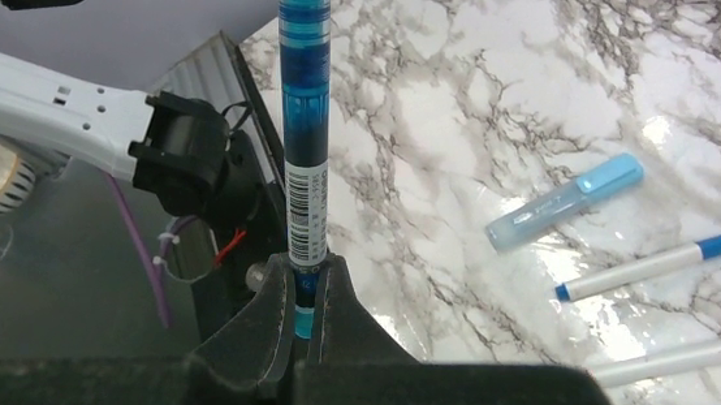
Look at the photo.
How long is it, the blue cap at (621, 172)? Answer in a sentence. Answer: At full length, the blue cap at (621, 172) measures close to 0.043 meters.
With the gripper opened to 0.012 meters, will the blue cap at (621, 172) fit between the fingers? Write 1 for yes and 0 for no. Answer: 0
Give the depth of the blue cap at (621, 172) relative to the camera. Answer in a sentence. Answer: In this image, the depth of the blue cap at (621, 172) is roughly 0.366 meters.
